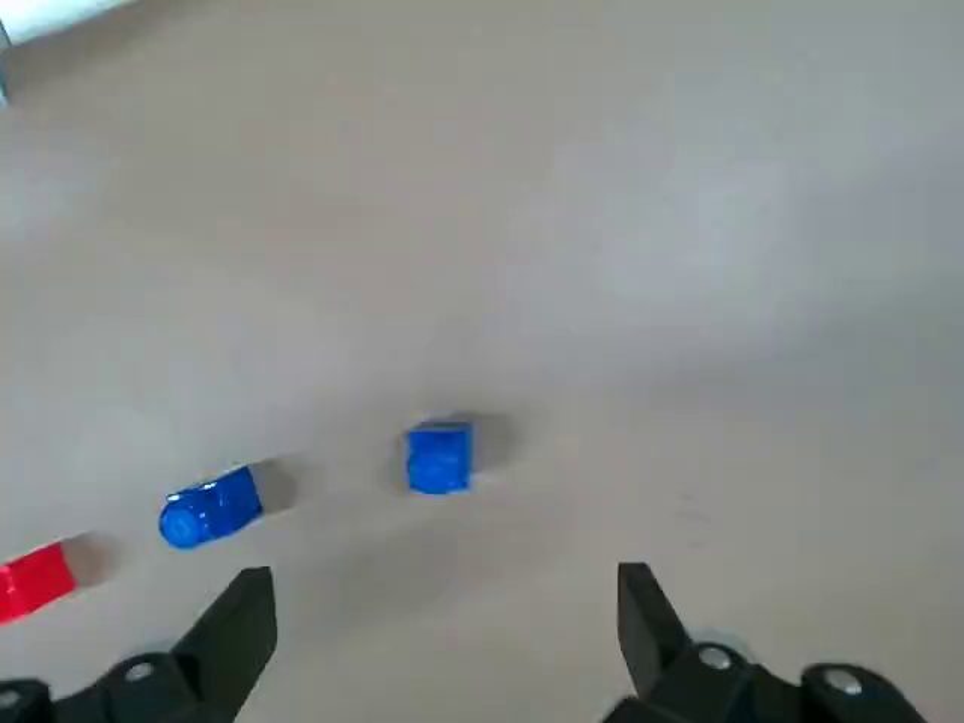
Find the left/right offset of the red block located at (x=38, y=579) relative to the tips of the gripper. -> That's 26.8 cm left.
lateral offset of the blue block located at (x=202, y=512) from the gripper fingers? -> Estimate: 14.5 cm left.
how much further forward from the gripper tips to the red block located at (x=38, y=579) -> 19.2 cm more.
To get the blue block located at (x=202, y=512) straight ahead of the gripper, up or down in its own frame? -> Go down.
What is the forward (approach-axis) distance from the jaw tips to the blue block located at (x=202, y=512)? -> Close to 15.5 cm.
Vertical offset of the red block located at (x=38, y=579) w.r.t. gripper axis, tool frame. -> 10.2 cm down relative to the gripper axis.
